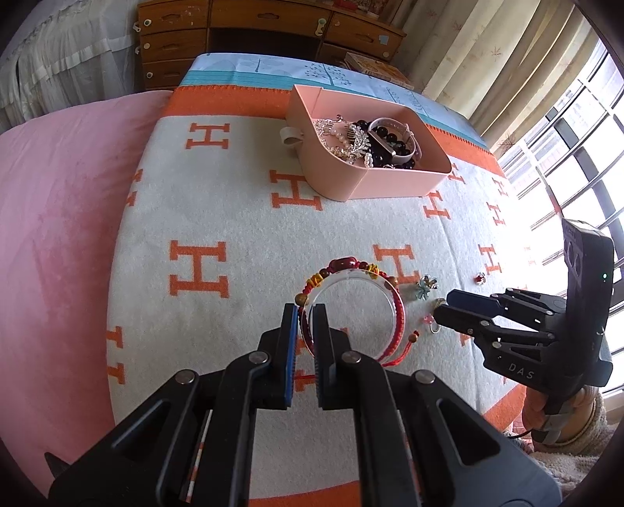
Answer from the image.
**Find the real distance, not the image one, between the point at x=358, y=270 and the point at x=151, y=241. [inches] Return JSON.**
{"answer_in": 6.3}

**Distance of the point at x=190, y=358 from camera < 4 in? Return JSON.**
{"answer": false}

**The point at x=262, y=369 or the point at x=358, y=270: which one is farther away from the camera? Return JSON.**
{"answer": "point at x=358, y=270"}

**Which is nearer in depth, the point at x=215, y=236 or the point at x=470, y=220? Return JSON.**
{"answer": "point at x=215, y=236"}

